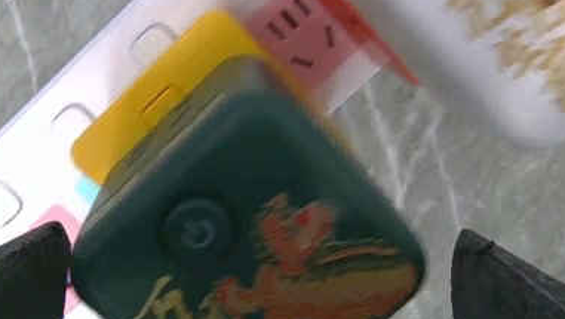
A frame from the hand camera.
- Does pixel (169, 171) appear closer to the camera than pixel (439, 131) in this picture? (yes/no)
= yes
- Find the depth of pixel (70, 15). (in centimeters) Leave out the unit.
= 25.3
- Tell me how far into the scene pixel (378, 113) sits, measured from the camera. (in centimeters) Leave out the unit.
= 26.8
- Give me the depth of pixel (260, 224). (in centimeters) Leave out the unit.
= 11.9
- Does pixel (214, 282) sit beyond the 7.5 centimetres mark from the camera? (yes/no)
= yes
